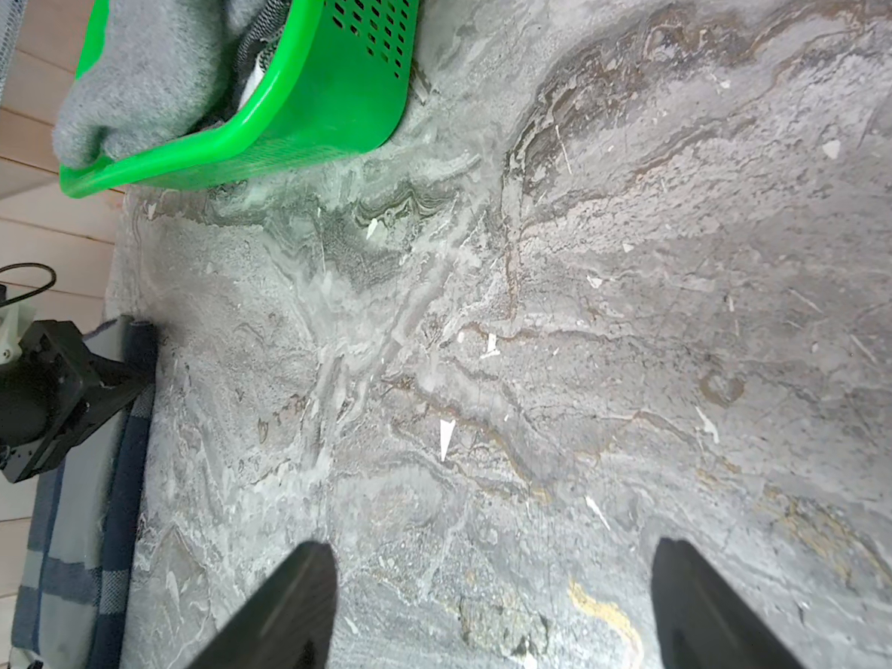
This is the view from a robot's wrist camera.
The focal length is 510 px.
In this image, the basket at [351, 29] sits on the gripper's left.
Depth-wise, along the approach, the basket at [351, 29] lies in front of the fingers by 0.23 metres.
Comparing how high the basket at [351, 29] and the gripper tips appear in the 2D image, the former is higher.
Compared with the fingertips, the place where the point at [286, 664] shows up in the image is lower.
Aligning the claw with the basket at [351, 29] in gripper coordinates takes 0.08 metres to the left and 0.08 metres up.
